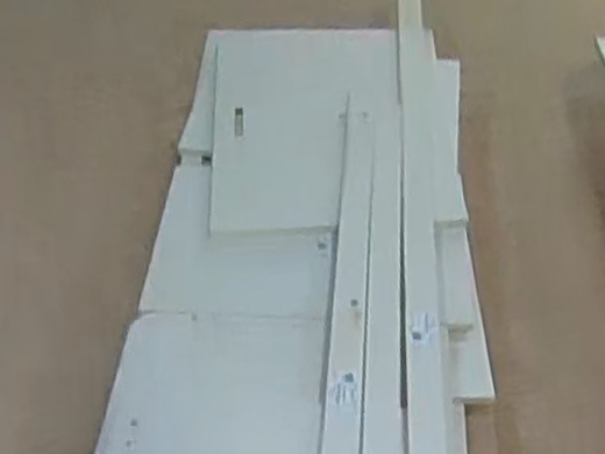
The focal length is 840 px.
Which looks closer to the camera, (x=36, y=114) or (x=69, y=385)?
(x=69, y=385)

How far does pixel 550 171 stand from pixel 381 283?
2.924ft

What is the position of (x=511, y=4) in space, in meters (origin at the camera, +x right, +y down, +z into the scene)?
(0.562, -0.599, 2.285)

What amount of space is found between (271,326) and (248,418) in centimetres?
17.4

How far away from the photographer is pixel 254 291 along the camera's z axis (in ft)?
4.529

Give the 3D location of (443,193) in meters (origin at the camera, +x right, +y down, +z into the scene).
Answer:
(0.252, -0.059, 1.509)

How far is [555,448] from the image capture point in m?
1.428

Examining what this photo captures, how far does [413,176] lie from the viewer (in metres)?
1.536

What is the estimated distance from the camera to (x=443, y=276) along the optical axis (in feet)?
4.541

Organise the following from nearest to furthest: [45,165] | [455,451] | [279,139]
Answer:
1. [455,451]
2. [279,139]
3. [45,165]

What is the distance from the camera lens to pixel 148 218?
1755 millimetres

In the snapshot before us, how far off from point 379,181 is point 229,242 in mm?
295

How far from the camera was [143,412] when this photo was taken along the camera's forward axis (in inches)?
47.19

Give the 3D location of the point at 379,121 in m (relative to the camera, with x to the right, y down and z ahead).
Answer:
(0.150, -0.204, 1.643)

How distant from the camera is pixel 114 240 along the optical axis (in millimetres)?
1732

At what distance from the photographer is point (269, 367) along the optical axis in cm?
125.8

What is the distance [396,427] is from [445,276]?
31.1 centimetres

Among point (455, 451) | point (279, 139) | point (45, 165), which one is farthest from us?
point (45, 165)

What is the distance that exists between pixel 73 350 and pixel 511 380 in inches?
31.32

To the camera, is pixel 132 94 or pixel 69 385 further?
pixel 132 94

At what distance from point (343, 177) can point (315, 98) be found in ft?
0.775

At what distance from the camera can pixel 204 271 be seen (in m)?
1.412

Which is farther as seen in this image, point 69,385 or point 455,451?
point 69,385
